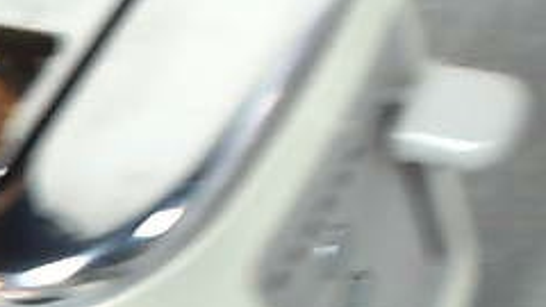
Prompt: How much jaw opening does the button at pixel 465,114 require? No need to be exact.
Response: It measures about 3 centimetres.

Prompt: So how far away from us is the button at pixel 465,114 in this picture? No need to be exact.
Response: It's 25 centimetres away.

